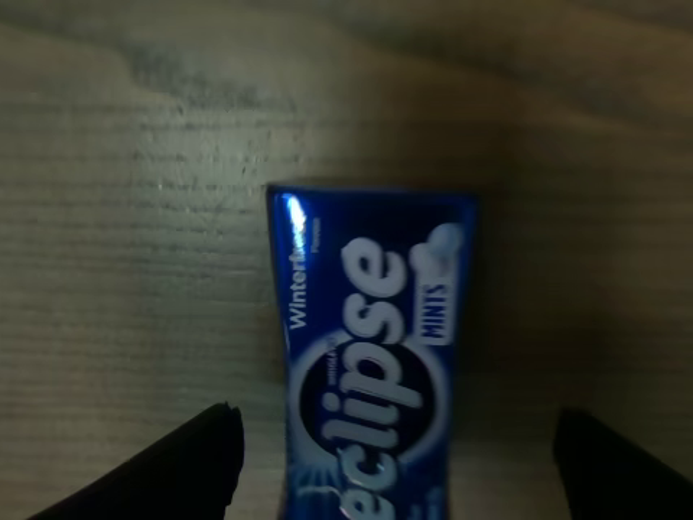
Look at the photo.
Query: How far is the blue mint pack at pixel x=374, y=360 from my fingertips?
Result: 17 millimetres
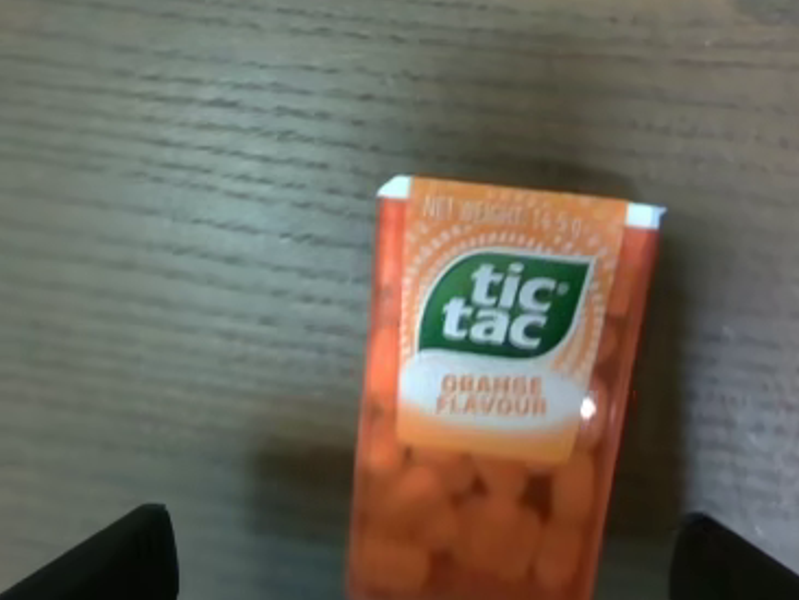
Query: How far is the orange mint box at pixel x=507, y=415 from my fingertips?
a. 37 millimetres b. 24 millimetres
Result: b. 24 millimetres
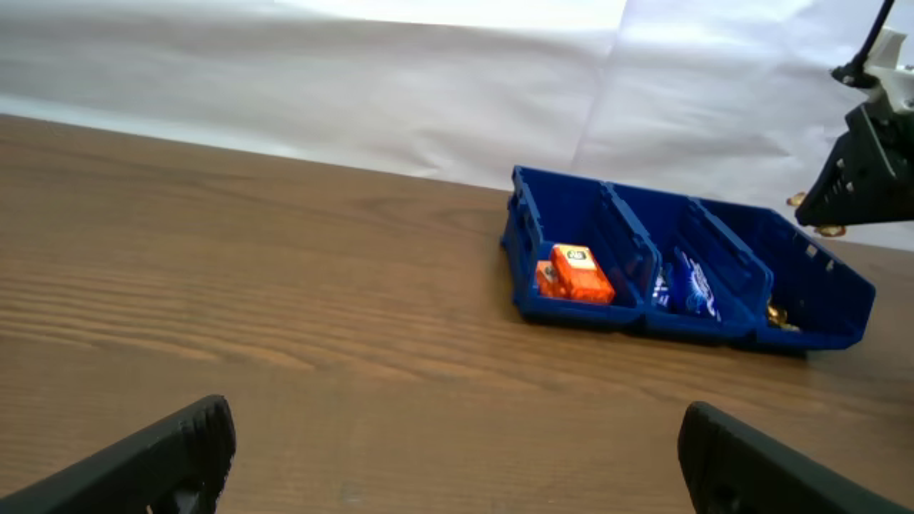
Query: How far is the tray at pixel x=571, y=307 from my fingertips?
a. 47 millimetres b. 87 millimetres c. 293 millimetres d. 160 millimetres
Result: c. 293 millimetres
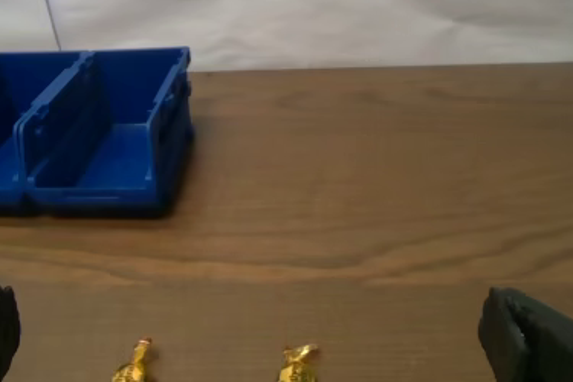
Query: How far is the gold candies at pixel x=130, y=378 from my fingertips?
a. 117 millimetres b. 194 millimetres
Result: b. 194 millimetres
